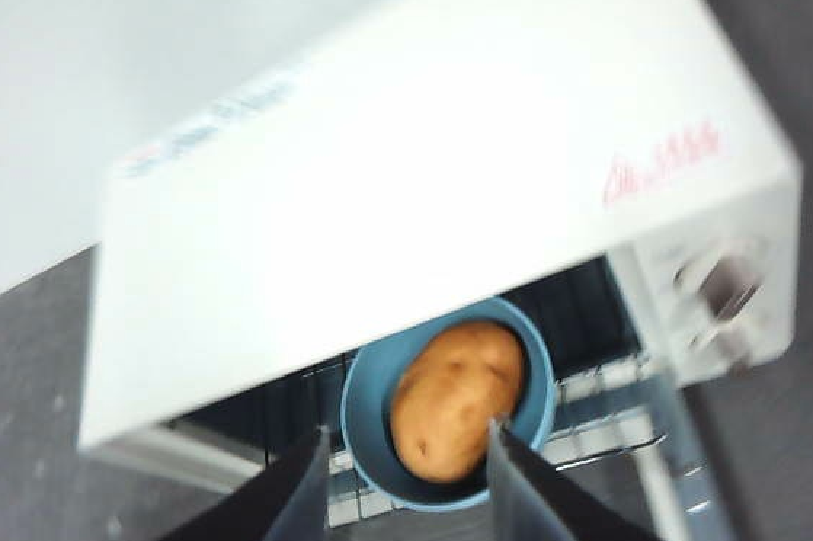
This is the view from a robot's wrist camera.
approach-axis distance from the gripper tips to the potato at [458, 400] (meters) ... 0.180
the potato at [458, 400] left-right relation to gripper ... right
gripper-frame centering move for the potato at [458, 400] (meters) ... right 0.022, down 0.088
